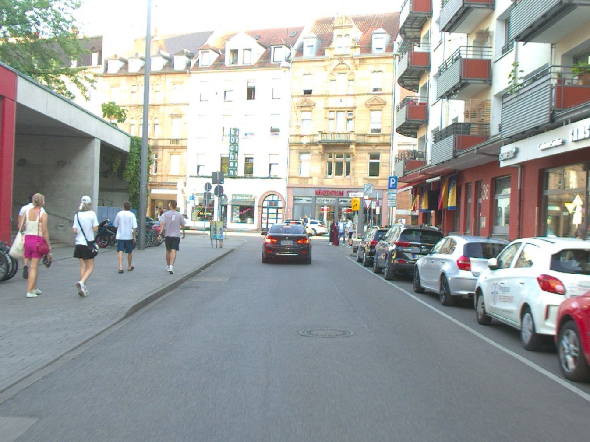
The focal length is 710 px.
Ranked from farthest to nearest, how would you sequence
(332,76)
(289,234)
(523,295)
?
(332,76)
(289,234)
(523,295)

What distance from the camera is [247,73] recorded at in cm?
7330

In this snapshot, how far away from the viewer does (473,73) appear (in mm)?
27296

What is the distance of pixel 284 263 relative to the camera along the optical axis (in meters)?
26.0

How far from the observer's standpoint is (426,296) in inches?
643

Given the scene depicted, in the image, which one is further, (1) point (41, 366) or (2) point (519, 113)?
(2) point (519, 113)

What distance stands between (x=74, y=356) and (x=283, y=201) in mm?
63478

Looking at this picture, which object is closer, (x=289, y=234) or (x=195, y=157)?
(x=289, y=234)

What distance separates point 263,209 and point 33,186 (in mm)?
44992

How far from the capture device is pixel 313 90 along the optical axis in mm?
70417

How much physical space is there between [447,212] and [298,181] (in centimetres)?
3746

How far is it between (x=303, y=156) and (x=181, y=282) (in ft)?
178

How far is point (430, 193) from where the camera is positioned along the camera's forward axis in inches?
1375

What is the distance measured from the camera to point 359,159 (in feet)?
225

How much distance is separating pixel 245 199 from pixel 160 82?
1626 cm

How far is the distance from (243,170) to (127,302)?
200 ft

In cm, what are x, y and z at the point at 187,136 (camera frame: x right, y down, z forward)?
(-1151, -868, 7606)

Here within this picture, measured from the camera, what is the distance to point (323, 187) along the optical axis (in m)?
69.7

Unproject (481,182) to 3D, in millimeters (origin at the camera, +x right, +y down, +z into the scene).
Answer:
(7709, -1516, 29235)

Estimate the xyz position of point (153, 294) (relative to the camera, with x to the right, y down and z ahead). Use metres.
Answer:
(-2.81, 1.40, 14.15)

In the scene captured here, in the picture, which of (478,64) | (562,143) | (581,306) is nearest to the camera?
(581,306)

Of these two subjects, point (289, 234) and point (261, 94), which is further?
point (261, 94)

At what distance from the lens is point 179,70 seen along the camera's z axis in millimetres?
76656
